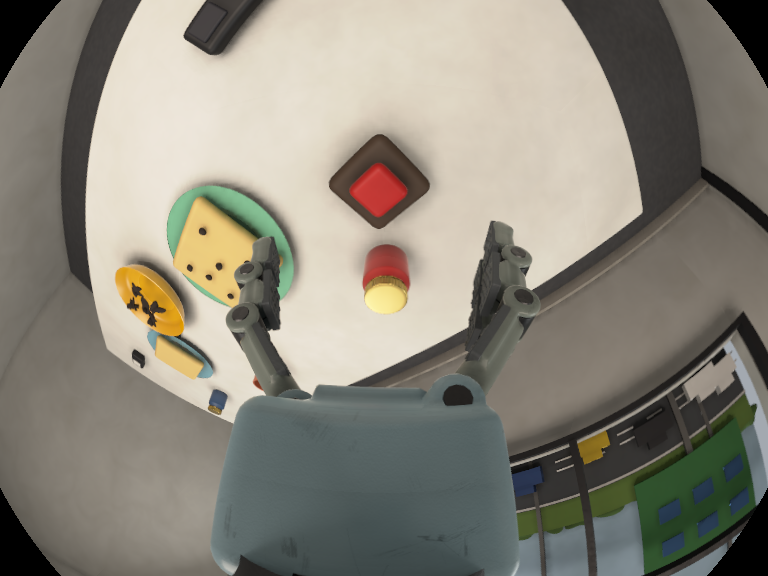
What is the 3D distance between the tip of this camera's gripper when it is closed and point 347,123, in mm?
269

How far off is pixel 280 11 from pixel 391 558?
18.41 inches

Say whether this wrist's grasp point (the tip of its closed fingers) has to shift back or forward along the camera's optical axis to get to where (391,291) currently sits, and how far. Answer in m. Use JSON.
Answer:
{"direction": "forward", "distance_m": 0.241}

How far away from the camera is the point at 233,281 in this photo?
449 mm

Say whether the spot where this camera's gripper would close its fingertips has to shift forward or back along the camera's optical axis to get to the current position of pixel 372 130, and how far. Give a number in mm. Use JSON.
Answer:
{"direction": "forward", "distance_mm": 174}

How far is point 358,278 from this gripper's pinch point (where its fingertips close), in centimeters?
35.9

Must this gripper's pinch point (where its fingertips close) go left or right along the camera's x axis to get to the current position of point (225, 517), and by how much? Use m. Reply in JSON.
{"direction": "left", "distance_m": 0.029}

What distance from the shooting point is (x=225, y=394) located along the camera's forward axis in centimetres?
94.9

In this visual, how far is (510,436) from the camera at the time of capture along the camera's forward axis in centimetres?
125.6

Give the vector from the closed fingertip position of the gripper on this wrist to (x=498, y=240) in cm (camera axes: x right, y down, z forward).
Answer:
(5.7, -0.1, -3.1)

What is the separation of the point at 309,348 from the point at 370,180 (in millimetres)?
500

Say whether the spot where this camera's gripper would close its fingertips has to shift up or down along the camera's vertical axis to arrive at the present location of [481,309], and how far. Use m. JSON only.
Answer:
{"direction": "down", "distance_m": 0.031}

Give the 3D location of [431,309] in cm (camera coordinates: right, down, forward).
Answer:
(10.2, 4.6, 55.5)

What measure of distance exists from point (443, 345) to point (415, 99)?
1.793 metres

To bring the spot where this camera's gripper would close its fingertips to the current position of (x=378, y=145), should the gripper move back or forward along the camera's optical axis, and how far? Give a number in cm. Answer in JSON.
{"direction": "forward", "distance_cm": 15.2}

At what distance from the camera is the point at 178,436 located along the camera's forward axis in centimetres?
182.3

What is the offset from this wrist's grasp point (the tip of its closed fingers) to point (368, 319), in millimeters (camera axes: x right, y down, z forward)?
(-32, 92, 436)

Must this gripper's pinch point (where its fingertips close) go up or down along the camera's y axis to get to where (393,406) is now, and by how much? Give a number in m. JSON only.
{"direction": "down", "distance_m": 0.049}

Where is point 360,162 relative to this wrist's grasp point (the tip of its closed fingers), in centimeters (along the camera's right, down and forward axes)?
(-2.8, -14.2, 16.8)

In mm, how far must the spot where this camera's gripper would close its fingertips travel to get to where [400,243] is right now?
308
